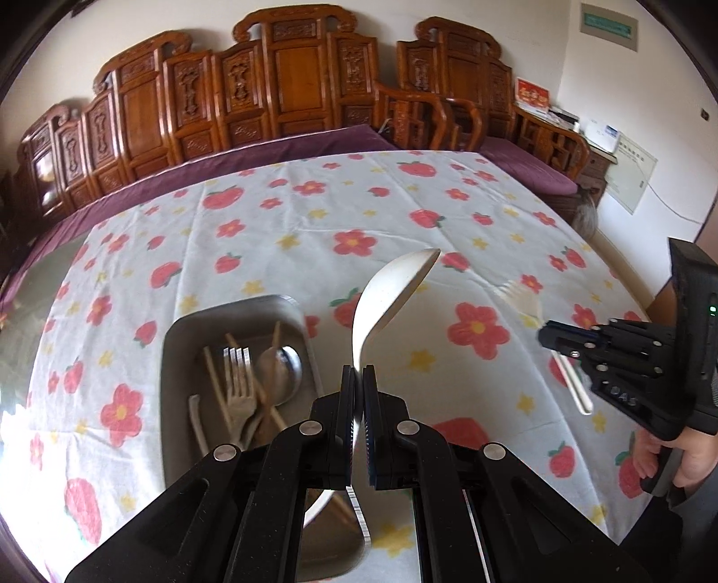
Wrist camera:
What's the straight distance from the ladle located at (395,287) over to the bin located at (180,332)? 19.0 cm.
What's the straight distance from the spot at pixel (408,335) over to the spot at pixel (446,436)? 10.2 cm.
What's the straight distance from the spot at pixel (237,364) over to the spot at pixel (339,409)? 14.8 cm.
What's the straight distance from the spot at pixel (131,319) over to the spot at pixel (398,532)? 36.3 cm.
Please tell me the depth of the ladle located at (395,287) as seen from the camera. 11.7 cm.
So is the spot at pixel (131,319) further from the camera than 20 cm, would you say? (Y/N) Y.
